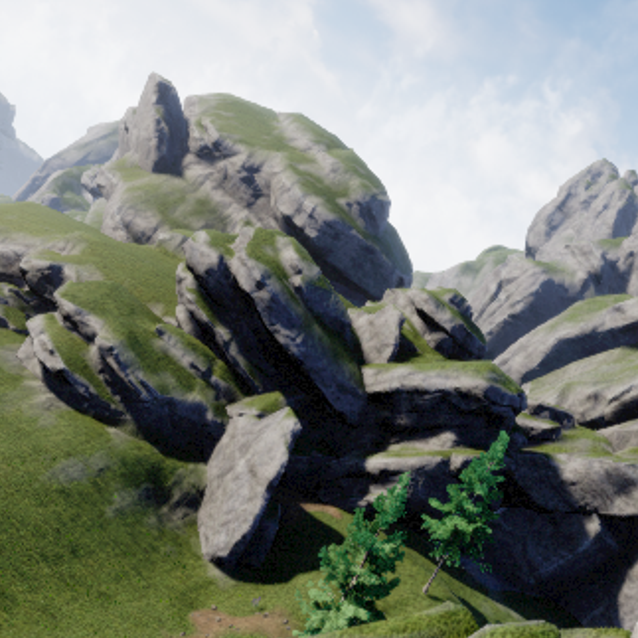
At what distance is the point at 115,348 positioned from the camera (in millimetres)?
44994

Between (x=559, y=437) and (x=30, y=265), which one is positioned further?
(x=30, y=265)

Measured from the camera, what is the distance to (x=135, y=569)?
37.0m

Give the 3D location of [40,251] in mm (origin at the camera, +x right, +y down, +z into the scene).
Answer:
(-22977, -6269, 58281)

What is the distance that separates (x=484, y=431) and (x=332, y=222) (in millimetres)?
32664

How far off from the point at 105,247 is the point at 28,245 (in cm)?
603

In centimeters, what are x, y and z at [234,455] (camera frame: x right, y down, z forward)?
(-499, 838, 4371)

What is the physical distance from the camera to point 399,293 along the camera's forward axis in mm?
60552

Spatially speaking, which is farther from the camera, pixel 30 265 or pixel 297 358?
pixel 30 265

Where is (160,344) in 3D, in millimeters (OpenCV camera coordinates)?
(-10576, 1380, 47522)

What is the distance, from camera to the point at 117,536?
3809 cm

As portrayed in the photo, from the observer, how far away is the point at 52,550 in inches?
1385

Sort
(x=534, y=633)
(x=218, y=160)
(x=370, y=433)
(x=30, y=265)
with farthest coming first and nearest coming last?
1. (x=218, y=160)
2. (x=30, y=265)
3. (x=370, y=433)
4. (x=534, y=633)

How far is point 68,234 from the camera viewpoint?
59824 mm

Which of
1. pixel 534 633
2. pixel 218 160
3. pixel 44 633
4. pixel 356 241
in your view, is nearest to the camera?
pixel 534 633

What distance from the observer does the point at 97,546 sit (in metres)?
36.9

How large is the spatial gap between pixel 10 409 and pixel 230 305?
15330 mm

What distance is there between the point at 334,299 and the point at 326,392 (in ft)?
24.8

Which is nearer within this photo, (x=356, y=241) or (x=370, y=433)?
(x=370, y=433)

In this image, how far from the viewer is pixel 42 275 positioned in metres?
54.7

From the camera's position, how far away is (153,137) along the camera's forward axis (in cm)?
7896

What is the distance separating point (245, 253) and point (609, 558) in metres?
35.5

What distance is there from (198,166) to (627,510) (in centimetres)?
5968
